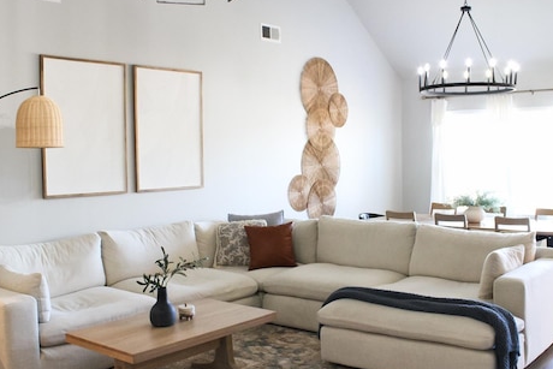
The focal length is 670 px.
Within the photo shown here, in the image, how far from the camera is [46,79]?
5.15 m

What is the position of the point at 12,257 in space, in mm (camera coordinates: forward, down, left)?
(4624, 503, 1810)

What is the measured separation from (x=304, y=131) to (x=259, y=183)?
945mm

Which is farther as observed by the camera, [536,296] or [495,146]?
[495,146]

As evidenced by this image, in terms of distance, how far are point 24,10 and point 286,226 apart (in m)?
2.76

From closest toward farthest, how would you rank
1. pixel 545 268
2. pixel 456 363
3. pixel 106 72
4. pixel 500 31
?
1. pixel 456 363
2. pixel 545 268
3. pixel 106 72
4. pixel 500 31

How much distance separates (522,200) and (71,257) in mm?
5549

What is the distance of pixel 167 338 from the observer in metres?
3.72

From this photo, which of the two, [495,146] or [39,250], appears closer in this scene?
[39,250]

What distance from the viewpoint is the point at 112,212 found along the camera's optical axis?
5664 mm

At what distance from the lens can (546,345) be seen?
4536 millimetres

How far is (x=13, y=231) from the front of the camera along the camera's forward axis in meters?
5.01

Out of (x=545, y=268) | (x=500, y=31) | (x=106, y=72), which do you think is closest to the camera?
(x=545, y=268)

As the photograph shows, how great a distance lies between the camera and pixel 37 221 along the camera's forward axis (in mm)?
5143

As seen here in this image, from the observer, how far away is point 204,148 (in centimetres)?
645

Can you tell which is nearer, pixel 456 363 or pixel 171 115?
pixel 456 363

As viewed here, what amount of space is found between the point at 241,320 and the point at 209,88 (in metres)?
2.98

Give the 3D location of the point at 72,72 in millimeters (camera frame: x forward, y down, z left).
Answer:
(5320, -880, 1604)

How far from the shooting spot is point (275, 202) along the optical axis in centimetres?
722

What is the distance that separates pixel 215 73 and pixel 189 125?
24.5 inches

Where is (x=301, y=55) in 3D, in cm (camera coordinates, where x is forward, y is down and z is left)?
(749, -143, -27)

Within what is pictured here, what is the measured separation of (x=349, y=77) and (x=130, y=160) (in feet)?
11.2

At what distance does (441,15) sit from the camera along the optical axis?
7730mm
